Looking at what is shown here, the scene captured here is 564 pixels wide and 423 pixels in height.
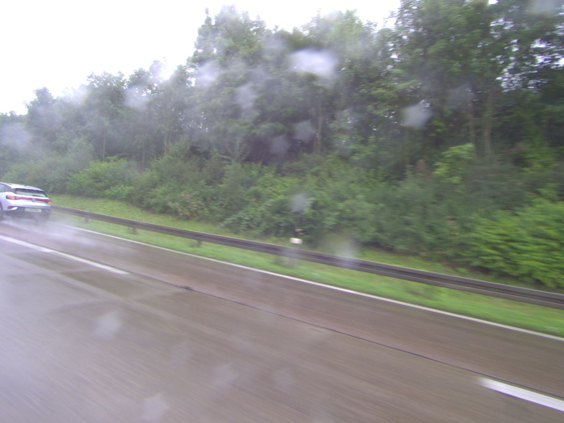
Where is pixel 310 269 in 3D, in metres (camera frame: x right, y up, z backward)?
(0.94, -1.84, -11.57)

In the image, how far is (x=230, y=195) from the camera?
18.5 m

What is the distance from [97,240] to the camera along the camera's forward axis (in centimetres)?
1149

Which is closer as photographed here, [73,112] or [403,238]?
[403,238]

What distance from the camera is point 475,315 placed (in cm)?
789

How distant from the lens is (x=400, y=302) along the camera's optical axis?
330 inches

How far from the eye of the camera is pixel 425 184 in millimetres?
17105

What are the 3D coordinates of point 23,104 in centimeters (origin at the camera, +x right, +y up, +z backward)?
(-2746, 1090, -3605)

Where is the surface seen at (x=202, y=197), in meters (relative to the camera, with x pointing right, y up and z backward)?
(-4.66, 0.79, -20.16)

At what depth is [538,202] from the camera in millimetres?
13017

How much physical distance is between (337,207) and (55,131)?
37303 mm

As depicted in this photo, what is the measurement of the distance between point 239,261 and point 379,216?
6.60 m

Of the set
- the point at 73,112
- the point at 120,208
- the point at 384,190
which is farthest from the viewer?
the point at 73,112

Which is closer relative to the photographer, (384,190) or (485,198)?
(485,198)

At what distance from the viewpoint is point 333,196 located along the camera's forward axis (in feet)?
52.6

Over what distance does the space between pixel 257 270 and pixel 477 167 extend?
10443 millimetres

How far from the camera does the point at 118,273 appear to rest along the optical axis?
7.28 m

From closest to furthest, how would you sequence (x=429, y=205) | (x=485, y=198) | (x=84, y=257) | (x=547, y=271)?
(x=84, y=257), (x=547, y=271), (x=485, y=198), (x=429, y=205)

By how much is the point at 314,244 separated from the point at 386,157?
22.4 feet

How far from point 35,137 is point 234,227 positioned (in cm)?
4078

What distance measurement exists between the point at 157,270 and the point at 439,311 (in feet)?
21.8

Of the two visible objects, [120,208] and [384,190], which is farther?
[120,208]

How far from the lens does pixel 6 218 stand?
13101mm
